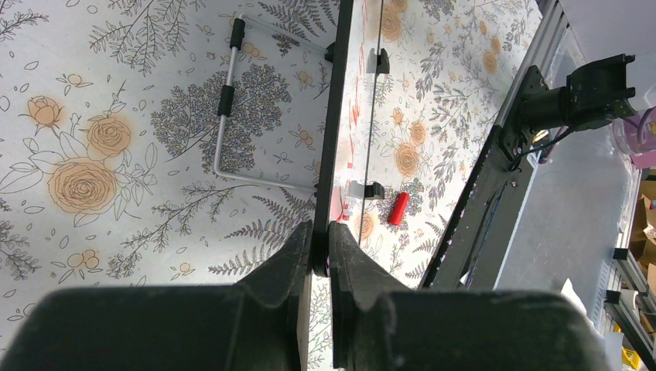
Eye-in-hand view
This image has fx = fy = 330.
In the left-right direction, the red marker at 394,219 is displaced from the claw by 3 in to the right.
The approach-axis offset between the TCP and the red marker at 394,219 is 5 in.
